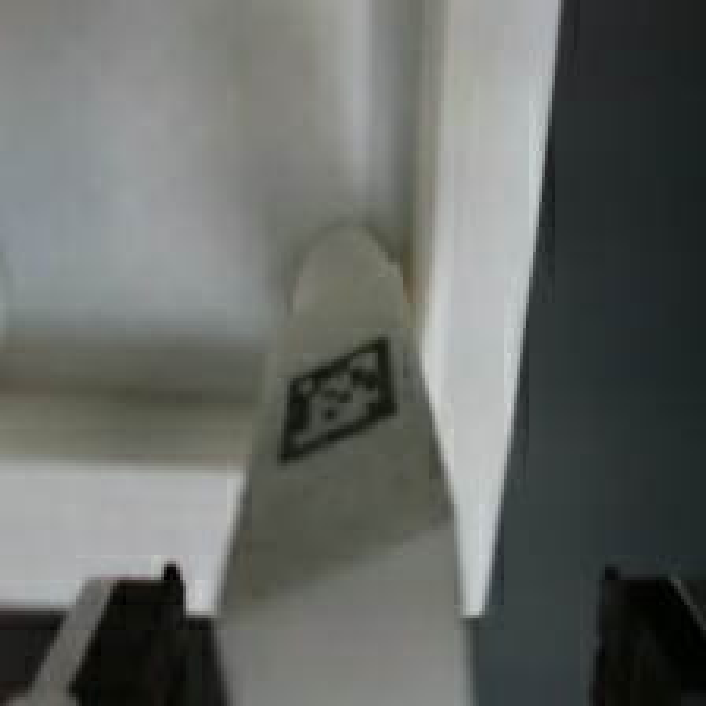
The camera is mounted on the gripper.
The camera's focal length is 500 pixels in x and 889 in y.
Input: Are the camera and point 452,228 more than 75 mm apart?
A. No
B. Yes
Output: B.
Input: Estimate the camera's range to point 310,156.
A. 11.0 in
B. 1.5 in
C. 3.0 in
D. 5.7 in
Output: D.
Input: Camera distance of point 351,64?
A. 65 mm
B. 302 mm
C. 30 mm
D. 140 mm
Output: D.
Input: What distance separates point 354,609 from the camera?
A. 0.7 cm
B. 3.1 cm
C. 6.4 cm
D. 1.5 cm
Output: C.
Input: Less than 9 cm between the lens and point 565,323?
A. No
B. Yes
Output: A.
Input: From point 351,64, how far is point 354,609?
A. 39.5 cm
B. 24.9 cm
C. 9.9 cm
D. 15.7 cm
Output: C.
